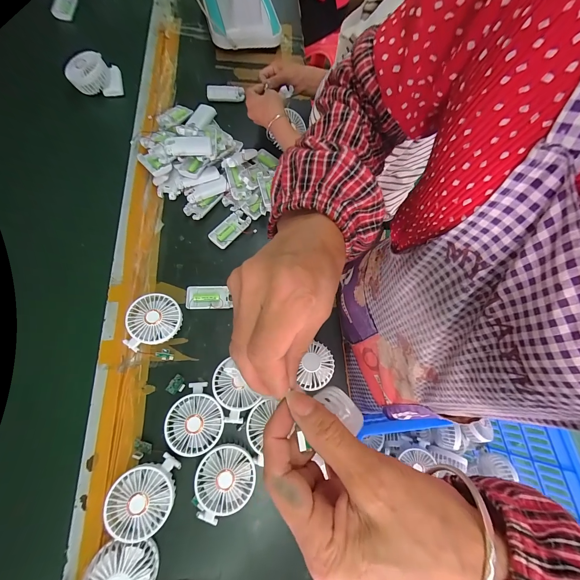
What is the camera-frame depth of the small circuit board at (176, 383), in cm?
45.7
